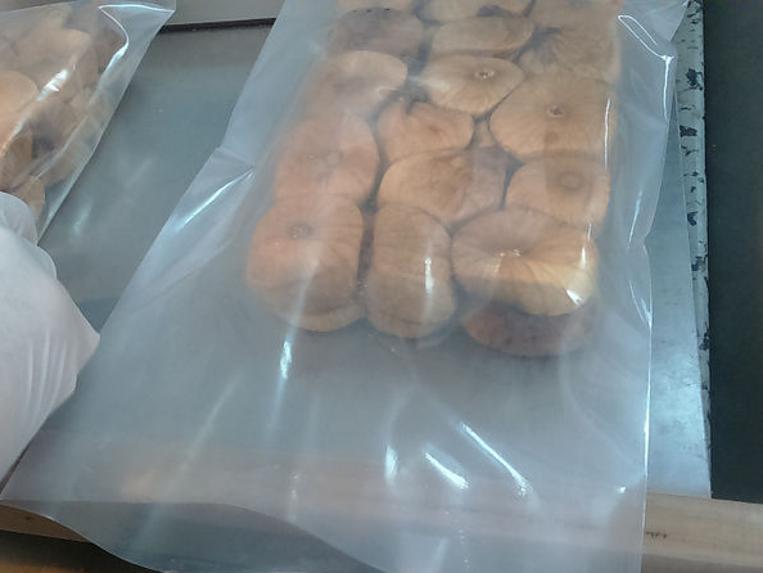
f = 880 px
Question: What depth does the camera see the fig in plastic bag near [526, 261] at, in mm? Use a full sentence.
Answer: From the viewpoint of this photo, the fig in plastic bag near [526, 261] is 290 mm away.

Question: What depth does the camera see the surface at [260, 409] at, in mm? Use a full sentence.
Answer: From the viewpoint of this photo, the surface at [260, 409] is 300 mm away.

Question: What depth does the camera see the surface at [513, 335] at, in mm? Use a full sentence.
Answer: From the viewpoint of this photo, the surface at [513, 335] is 289 mm away.

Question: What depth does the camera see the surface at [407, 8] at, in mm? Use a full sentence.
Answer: From the viewpoint of this photo, the surface at [407, 8] is 374 mm away.

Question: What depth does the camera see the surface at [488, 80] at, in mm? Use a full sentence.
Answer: From the viewpoint of this photo, the surface at [488, 80] is 337 mm away.

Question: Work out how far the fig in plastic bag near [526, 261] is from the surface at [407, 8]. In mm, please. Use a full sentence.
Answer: Taking depth into account, the fig in plastic bag near [526, 261] and the surface at [407, 8] are 143 mm apart.

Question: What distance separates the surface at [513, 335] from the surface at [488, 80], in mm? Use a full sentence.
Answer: From the surface at [513, 335] to the surface at [488, 80] it is 108 mm.

